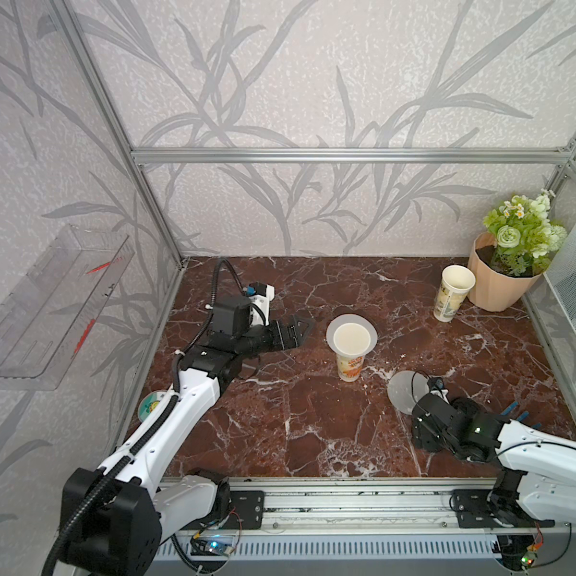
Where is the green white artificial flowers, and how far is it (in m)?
(526, 236), 0.879 m
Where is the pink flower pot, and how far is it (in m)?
(490, 288), 0.993 m
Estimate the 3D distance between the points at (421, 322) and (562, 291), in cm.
37.0
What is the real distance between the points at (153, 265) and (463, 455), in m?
1.016
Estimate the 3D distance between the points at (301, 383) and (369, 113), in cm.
72.3
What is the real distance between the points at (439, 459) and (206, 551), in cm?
53.2
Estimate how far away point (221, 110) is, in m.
0.889
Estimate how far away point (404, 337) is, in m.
1.031
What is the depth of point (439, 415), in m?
0.651
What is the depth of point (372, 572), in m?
0.703
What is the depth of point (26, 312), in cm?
65.8
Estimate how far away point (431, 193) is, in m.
1.086
